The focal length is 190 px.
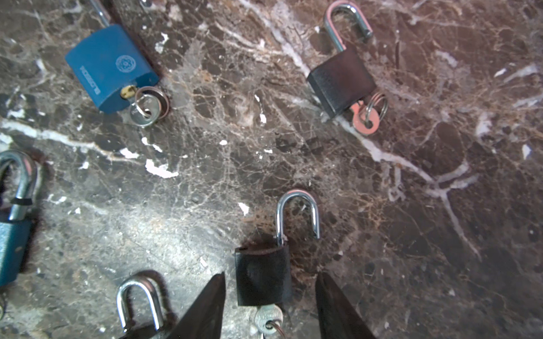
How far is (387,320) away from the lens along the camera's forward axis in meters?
0.12

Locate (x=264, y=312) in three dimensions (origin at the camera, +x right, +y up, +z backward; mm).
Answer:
(-3, -78, -115)

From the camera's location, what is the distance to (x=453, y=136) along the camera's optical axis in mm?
121

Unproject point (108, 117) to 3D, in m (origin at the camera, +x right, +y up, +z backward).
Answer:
(-0.102, 0.035, -0.121)

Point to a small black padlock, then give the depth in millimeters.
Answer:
(262, 274), 105 millimeters

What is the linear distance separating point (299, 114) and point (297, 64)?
30 mm

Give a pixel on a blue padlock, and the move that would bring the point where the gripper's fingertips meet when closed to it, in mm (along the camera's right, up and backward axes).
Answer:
[112, 69], offset (-87, 107, -13)

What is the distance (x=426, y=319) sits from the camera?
0.12m

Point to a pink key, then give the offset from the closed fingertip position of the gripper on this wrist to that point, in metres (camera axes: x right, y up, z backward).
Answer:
(364, 118), offset (0.058, 0.082, -0.020)

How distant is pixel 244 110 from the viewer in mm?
121

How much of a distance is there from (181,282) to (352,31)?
185 millimetres

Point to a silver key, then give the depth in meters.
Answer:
(269,319), 0.115 meters

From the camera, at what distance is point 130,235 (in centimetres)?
11.9

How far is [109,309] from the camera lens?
118 millimetres

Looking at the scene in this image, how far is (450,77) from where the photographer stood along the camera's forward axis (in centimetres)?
12.2

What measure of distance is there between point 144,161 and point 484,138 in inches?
8.49

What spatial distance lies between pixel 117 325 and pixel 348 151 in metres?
0.18

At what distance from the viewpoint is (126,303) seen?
11.6cm
